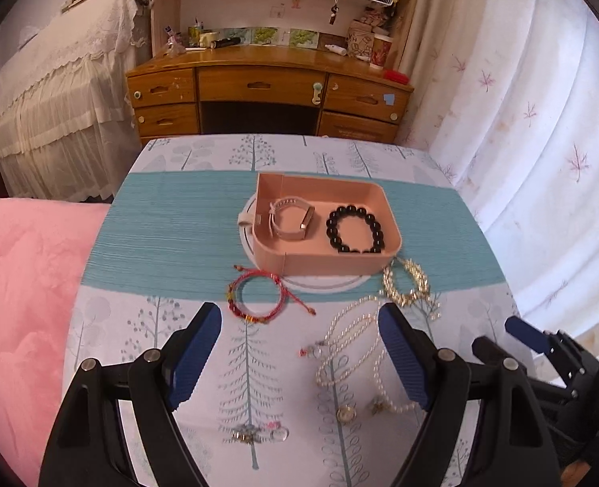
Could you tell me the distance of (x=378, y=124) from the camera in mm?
894

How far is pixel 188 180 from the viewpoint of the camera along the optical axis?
0.366 meters

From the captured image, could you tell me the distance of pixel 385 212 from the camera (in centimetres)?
32.2

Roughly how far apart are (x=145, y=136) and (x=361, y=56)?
3.705 feet

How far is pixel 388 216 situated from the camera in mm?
314

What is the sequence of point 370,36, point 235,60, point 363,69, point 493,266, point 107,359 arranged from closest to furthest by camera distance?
1. point 107,359
2. point 493,266
3. point 235,60
4. point 363,69
5. point 370,36

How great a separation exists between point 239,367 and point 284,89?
902 millimetres

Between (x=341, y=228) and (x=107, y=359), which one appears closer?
(x=107, y=359)

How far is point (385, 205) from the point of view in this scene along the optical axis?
1.049ft

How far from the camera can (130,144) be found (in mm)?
912

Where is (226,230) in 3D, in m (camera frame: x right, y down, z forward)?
(-0.097, -0.017, 0.315)

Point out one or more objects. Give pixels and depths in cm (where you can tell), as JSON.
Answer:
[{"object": "table", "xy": [198, 418], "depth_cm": 17.7}, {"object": "red cord bracelet", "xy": [257, 295]}, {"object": "black bead bracelet", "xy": [355, 229]}, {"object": "gold leaf necklace", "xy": [407, 283]}, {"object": "pink blanket", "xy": [28, 285]}, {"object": "white round disc", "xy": [327, 283], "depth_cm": 28.6}]

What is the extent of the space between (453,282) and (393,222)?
13.5 centimetres

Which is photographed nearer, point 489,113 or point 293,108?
point 489,113

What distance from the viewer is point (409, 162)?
0.482 m

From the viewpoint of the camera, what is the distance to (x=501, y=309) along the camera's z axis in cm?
28.1

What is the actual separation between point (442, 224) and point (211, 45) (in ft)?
4.179

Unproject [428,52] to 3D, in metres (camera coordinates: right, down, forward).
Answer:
(0.500, -0.735, 0.630)
